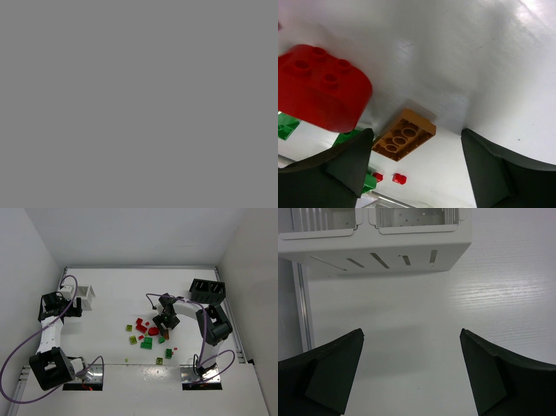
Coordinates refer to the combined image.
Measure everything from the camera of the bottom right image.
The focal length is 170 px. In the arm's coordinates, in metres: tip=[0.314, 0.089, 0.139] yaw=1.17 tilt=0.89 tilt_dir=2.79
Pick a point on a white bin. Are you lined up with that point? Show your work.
White bin: pixel (386, 255)
Where the gripper would land if lowered straight down: (419, 325)
Gap right in the image ≈ -0.027 m
Gap up in the image ≈ 0.080 m
Image right, in the arm's axes = (cos(yaw), sin(yaw)) = (cos(1.17), sin(1.17)) = (0.390, 0.921)
Image up, in the arm's axes = (-sin(yaw), cos(yaw)) = (-0.921, 0.390)
Move = gap right * image right + gap up * image up = -0.027 * (0.390, 0.921) + 0.080 * (-0.921, 0.390) = (-0.084, 0.006) m
Goal = tip + move = (0.314, 0.089) + (-0.084, 0.006) = (0.230, 0.095) m
Length of the move = sqrt((-0.084)^2 + 0.006^2) = 0.084 m
Lined up (within 0.02 m)? 0.084 >= 0.02, so no
